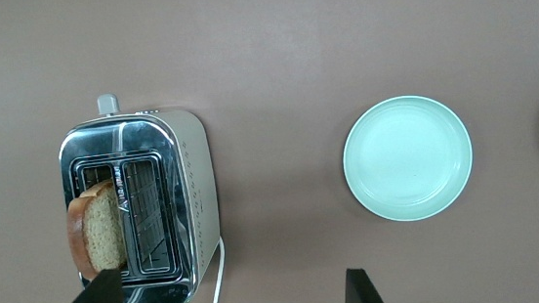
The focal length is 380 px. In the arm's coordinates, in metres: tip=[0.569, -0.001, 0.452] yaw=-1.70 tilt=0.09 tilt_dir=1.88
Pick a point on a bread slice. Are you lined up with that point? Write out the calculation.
Bread slice: at (95, 224)
Where the gripper would land: (275, 136)
Gap right in the image ≈ -0.202 m
Gap up in the image ≈ -0.073 m
Image right, in the arm's axes = (cos(yaw), sin(yaw)) = (cos(-1.70), sin(-1.70)) = (-0.129, -0.992)
Image up, in the arm's axes = (-sin(yaw), cos(yaw)) = (0.992, -0.129)
Move = gap right × image right + gap up × image up = -0.202 × (-0.129, -0.992) + (-0.073) × (0.992, -0.129) = (-0.046, 0.210) m
Goal = tip + move = (0.569, -0.001) + (-0.046, 0.210) = (0.523, 0.209) m
Distance to move = √((-0.046)² + 0.210²) = 0.215 m
Lined up (within 0.02 m)? 0.215 ≥ 0.02, so no
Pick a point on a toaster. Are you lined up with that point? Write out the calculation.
Toaster: at (151, 152)
Where the gripper would land: (275, 136)
Gap right in the image ≈ -0.140 m
Gap up in the image ≈ 0.006 m (measured parallel to the ground, though from here the point appears below the landing spot)
Image right, in the arm's axes = (cos(yaw), sin(yaw)) = (cos(-1.70), sin(-1.70)) = (-0.129, -0.992)
Image up, in the arm's axes = (-sin(yaw), cos(yaw)) = (0.992, -0.129)
Move = gap right × image right + gap up × image up = -0.140 × (-0.129, -0.992) + 0.006 × (0.992, -0.129) = (0.024, 0.138) m
Goal = tip + move = (0.569, -0.001) + (0.024, 0.138) = (0.593, 0.137) m
Distance to move = √(0.024² + 0.138²) = 0.140 m
Lined up (within 0.02 m)? 0.140 ≥ 0.02, so no
